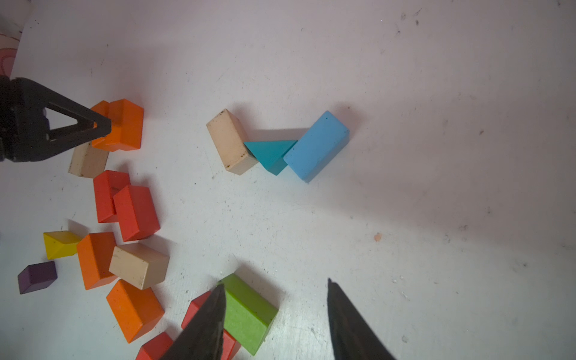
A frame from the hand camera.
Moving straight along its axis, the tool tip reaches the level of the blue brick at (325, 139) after 11.3 cm.
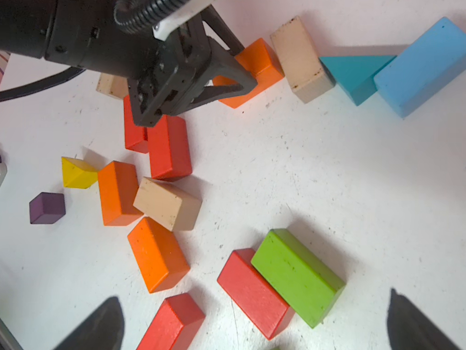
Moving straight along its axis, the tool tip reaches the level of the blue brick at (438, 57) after 14.0 cm.
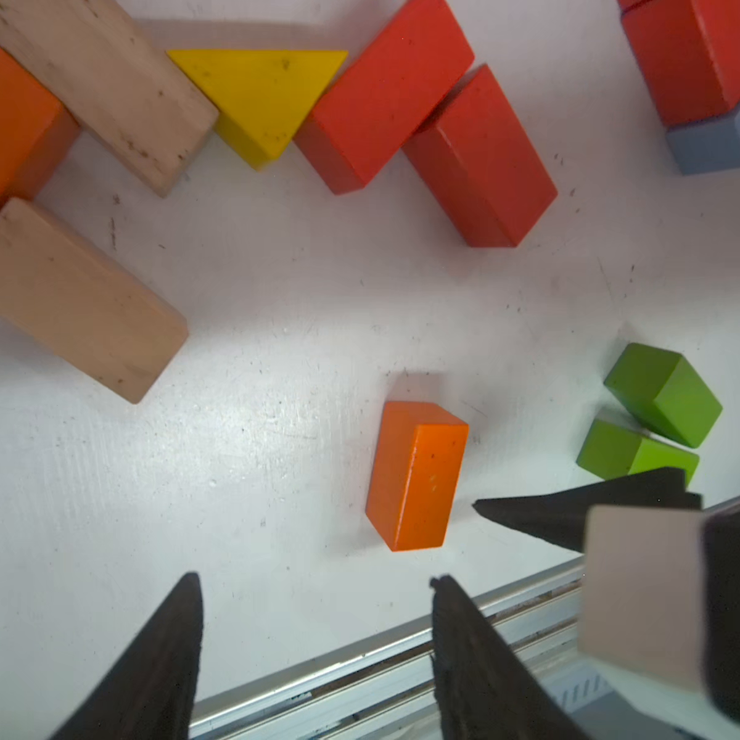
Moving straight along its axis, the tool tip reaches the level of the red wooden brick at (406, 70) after 10.2 cm.
